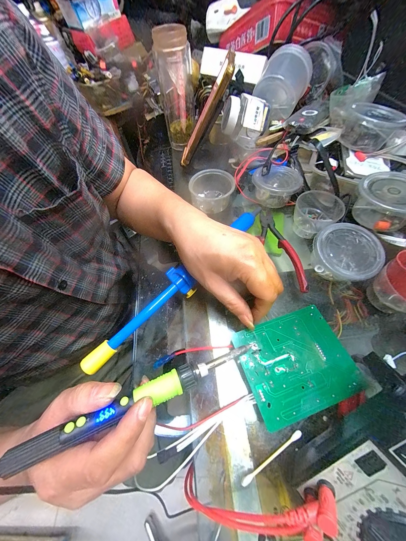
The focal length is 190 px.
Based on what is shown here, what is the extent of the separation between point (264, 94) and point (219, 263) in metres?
0.38

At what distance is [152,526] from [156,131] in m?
1.36

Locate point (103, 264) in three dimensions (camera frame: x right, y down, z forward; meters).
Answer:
(-0.174, -0.011, 0.334)

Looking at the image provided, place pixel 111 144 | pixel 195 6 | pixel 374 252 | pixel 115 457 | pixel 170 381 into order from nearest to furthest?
pixel 115 457 < pixel 170 381 < pixel 374 252 < pixel 111 144 < pixel 195 6

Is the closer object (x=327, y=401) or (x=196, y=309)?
(x=327, y=401)

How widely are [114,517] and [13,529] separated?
378mm

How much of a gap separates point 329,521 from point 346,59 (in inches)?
22.72

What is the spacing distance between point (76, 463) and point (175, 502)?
915 millimetres

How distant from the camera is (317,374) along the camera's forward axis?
0.20 metres

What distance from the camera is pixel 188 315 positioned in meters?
0.25

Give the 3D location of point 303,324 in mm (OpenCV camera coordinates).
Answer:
(118, 63, 222)

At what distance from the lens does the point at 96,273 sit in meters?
0.32

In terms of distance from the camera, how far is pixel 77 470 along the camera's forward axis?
0.417ft

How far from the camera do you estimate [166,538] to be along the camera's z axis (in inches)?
26.21

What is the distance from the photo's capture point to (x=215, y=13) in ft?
1.32

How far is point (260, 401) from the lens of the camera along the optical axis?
0.603 feet

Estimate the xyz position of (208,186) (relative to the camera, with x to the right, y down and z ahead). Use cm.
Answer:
(1.0, -16.0, 36.2)

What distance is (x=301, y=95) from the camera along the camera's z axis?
1.137 ft

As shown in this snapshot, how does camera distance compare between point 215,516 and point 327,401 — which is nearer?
point 215,516

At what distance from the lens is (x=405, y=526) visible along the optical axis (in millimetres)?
117

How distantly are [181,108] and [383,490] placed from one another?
578 millimetres

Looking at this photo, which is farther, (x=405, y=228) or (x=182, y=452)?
(x=182, y=452)

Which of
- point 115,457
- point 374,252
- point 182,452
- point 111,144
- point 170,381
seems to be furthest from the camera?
point 182,452
